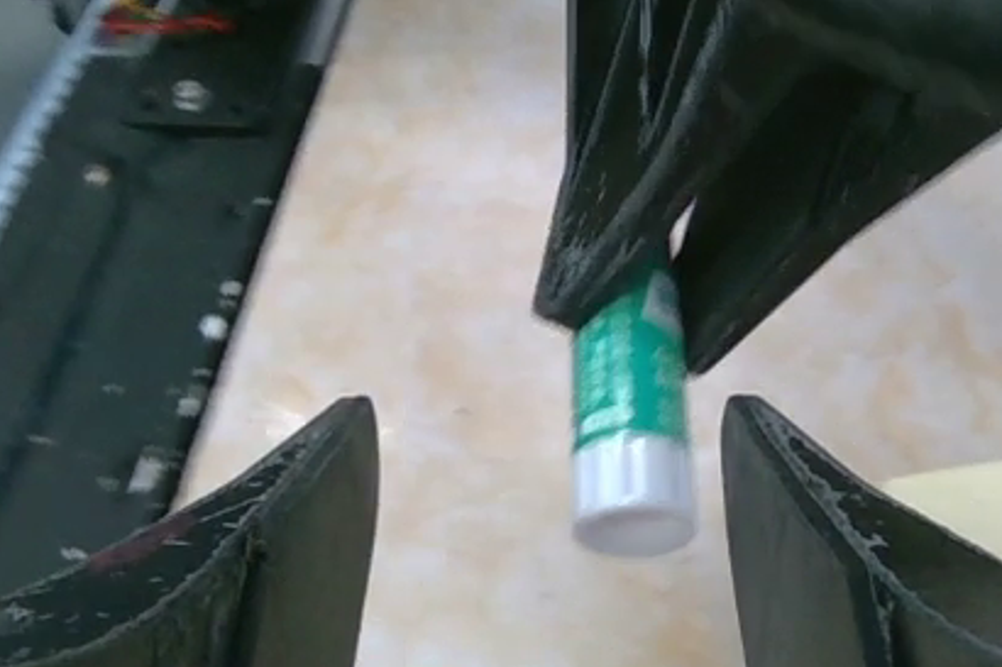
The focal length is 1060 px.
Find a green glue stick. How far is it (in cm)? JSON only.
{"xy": [634, 462], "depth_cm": 16.0}
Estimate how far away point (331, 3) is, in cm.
51.5
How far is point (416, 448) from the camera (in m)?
0.375
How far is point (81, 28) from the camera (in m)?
0.516
